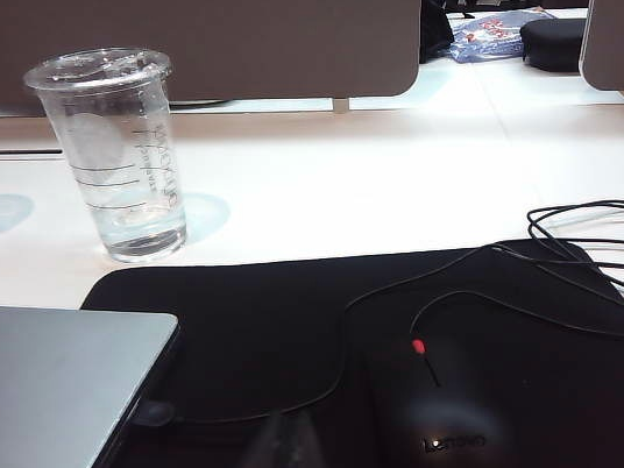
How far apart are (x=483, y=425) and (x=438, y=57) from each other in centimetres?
83.2

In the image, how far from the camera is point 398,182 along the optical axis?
0.516 meters

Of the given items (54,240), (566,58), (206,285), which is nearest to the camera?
(206,285)

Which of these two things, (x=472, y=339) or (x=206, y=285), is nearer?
(x=472, y=339)

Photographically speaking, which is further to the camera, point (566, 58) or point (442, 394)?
point (566, 58)

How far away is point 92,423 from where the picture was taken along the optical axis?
259 mm

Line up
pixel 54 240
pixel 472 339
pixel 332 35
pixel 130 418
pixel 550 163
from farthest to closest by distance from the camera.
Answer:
1. pixel 332 35
2. pixel 550 163
3. pixel 54 240
4. pixel 472 339
5. pixel 130 418

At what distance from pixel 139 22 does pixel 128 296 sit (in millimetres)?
442

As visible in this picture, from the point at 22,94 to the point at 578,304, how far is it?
0.753 meters

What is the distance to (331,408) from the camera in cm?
27.6

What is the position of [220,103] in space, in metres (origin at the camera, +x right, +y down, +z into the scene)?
(-0.133, -0.191, 0.781)

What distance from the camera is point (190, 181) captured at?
21.75 inches

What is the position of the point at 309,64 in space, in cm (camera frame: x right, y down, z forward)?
(-0.4, -21.9, 68.4)

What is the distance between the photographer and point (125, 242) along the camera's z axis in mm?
414

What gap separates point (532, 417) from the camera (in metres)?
0.261

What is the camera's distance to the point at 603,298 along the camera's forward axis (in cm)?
33.5

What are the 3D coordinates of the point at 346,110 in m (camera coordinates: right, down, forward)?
(0.047, -0.169, 0.717)

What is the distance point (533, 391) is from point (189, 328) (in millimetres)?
205

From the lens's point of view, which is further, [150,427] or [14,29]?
[14,29]

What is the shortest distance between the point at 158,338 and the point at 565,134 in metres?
0.504

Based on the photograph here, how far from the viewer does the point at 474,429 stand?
8.91 inches

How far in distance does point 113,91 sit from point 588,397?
33.2 cm

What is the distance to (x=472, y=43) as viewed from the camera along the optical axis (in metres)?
0.923
